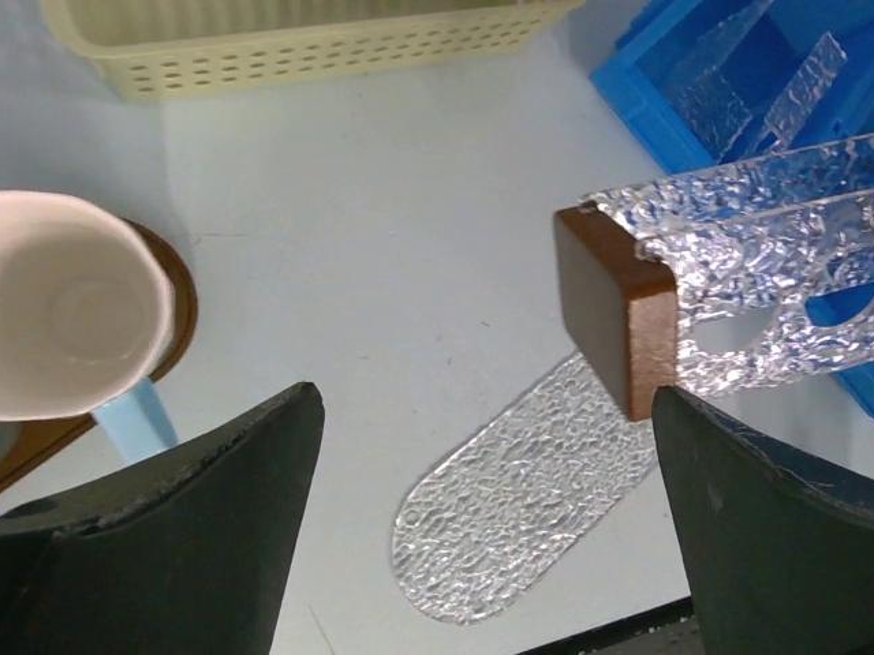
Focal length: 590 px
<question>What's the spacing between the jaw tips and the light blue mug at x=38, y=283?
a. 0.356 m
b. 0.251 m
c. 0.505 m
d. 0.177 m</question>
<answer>b.</answer>
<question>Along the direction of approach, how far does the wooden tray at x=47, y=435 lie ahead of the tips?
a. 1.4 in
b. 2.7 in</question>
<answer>b.</answer>
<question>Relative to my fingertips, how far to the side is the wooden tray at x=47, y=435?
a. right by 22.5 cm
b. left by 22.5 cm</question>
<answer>b.</answer>
